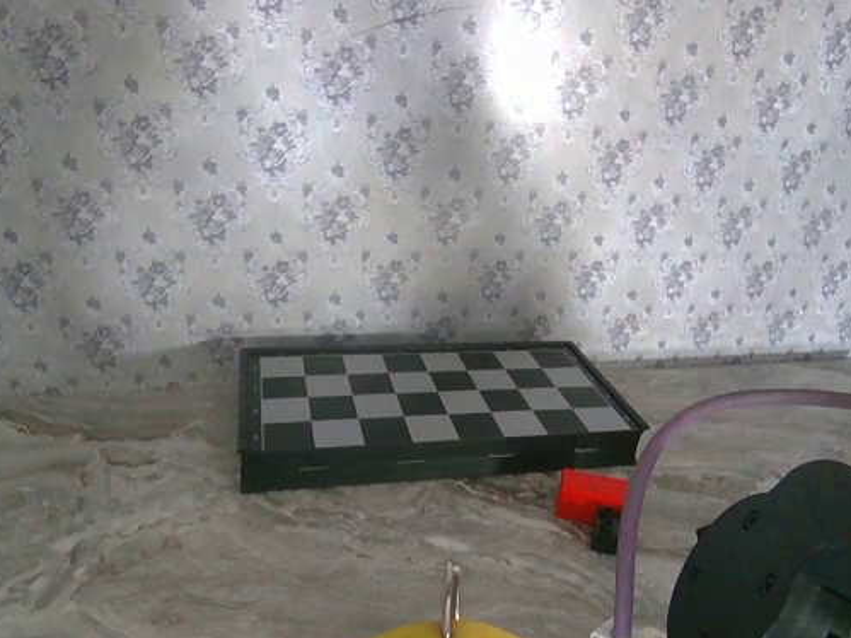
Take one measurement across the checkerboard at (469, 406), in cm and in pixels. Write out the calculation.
Physical size ≈ 34.7 cm
Endpoints: (242, 420), (619, 398)
Apparent size = √((619 − 242)² + (420 − 398)²) = 378 px
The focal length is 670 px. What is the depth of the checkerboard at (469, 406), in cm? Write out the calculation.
Depth = focal length × physical size ÷ apparent size = 670 × 34.7 ÷ 378 = 61.5 cm
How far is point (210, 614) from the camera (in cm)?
43.1
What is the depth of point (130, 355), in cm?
67.3
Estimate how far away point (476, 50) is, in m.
0.612
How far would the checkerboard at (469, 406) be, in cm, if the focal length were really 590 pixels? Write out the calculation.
Depth = focal length × physical size ÷ apparent size = 590 × 34.7 ÷ 378 = 54.2 cm
